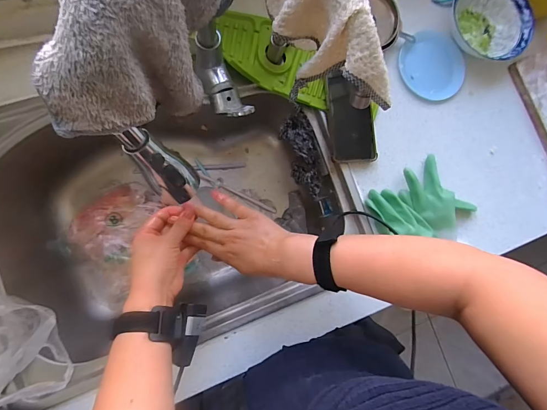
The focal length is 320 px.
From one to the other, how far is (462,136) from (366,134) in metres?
0.197

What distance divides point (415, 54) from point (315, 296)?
0.454 metres

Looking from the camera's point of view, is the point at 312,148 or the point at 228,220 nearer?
the point at 228,220

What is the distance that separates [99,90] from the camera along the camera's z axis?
20.5 cm

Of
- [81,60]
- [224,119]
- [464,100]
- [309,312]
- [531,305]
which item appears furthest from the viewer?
[224,119]

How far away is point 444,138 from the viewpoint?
577 mm

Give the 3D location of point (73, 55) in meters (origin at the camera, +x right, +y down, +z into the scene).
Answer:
(-0.117, -0.088, 0.188)

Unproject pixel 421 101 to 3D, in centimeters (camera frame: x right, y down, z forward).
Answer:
(26.5, -18.5, 57.4)

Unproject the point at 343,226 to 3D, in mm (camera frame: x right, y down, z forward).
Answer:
(120, 36, 554)

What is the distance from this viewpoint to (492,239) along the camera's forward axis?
0.579 metres

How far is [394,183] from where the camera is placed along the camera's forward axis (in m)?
0.559

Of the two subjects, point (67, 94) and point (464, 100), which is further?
point (464, 100)

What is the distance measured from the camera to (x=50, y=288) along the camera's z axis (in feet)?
1.973

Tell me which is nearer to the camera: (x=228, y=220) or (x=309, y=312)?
(x=228, y=220)

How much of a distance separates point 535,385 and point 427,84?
504mm

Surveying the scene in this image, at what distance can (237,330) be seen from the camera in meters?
0.503

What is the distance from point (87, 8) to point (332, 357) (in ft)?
1.321

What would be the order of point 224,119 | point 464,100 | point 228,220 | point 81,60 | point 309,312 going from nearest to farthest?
point 81,60 < point 228,220 < point 309,312 < point 464,100 < point 224,119

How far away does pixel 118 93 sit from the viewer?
0.213 metres

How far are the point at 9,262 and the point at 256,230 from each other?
0.439 m

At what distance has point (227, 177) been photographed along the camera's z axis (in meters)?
0.713

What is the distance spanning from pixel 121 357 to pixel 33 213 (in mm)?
412

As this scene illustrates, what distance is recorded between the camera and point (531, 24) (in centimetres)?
53.9
